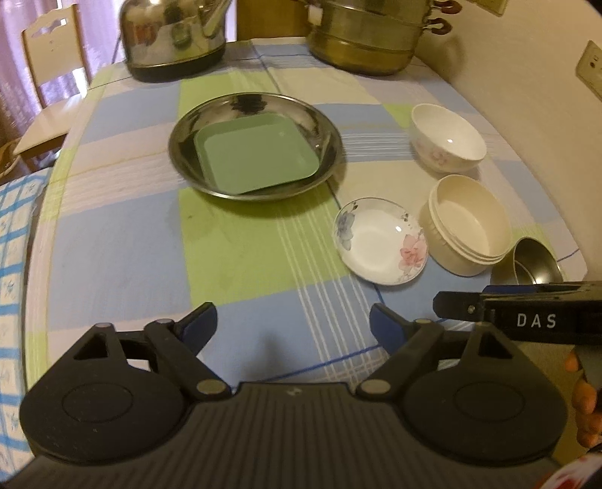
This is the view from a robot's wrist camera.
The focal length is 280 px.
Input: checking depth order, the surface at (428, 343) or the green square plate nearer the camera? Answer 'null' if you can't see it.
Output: Checking the surface at (428, 343) against the green square plate, the one with less depth is the surface at (428, 343).
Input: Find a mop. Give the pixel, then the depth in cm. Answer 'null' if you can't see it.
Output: null
